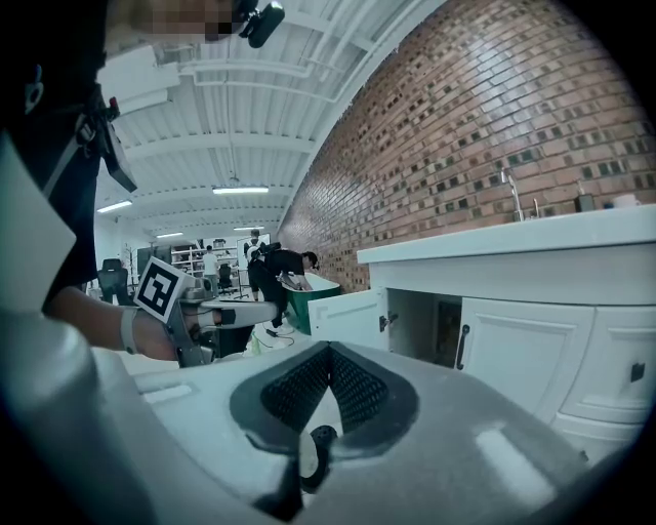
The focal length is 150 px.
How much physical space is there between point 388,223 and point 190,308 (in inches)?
45.37

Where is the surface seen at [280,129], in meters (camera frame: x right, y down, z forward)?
(-0.772, -2.119, 1.959)

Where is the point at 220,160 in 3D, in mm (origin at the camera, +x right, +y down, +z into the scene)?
(-2087, -1981, 2315)

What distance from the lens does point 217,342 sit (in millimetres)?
187

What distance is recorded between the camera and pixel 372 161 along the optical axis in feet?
3.702

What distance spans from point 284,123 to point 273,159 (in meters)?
0.891

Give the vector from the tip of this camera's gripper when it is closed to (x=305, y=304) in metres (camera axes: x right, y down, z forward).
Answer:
(-0.247, 0.404, 1.568)

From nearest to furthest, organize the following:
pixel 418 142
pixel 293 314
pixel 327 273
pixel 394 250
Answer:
pixel 394 250, pixel 418 142, pixel 293 314, pixel 327 273

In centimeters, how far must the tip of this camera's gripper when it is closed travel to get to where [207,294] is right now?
19.8

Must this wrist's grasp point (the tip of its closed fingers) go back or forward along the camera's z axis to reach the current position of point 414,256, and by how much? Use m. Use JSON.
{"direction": "forward", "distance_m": 0.262}

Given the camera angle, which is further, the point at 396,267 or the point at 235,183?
the point at 235,183

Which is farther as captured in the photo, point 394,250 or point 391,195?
point 391,195

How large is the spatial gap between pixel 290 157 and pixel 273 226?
2909 mm

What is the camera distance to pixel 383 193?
107.5 cm

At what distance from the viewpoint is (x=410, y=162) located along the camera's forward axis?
0.827 metres

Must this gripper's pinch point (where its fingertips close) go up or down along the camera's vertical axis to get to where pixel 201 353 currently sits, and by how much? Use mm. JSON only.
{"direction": "down", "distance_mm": 63}

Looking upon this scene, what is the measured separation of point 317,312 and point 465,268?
398 millimetres

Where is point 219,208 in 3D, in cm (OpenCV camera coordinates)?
(-346.9, -172.6, 419.7)

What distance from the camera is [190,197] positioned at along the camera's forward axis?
2972 millimetres

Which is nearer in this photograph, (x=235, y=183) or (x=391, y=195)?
(x=391, y=195)

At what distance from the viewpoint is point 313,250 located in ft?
8.492

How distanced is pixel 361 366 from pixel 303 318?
5.807 ft

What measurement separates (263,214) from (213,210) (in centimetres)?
163.2

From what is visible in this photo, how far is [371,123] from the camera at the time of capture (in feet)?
3.450

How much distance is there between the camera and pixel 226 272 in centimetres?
475.7

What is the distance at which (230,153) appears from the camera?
213.3 centimetres

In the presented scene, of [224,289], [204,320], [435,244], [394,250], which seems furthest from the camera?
[224,289]
